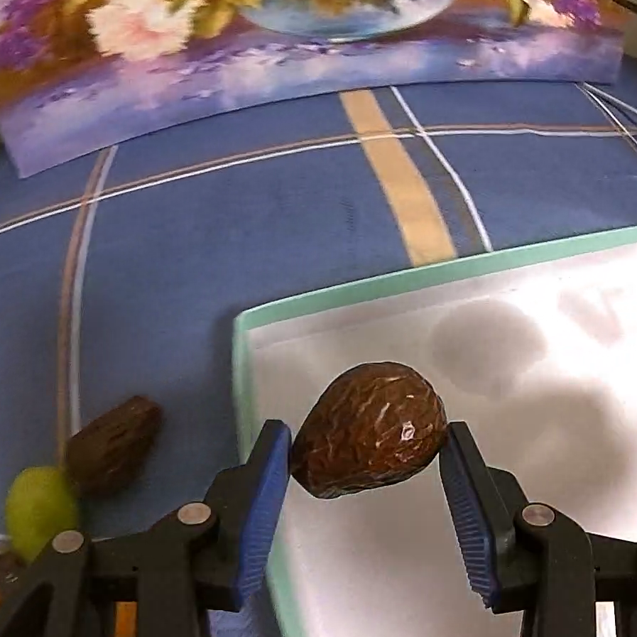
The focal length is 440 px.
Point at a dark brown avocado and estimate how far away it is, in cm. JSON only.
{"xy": [371, 430], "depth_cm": 10.1}
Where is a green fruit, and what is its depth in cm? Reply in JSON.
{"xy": [41, 509], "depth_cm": 13.7}
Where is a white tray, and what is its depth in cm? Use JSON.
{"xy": [601, 369], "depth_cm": 20.1}
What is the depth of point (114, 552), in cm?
6.5
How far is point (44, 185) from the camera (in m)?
0.279
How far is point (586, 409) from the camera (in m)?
0.191
